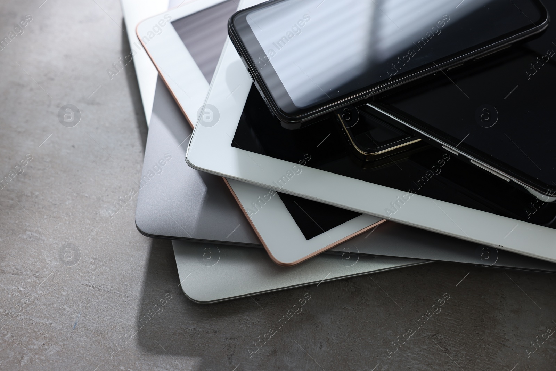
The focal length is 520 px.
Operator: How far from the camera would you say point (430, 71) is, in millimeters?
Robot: 287
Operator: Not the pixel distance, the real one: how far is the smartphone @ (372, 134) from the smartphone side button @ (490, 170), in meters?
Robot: 0.067
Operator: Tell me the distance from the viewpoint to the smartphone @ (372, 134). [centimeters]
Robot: 29.7
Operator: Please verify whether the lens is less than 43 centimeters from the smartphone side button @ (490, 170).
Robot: yes
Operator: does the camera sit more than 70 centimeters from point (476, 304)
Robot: no
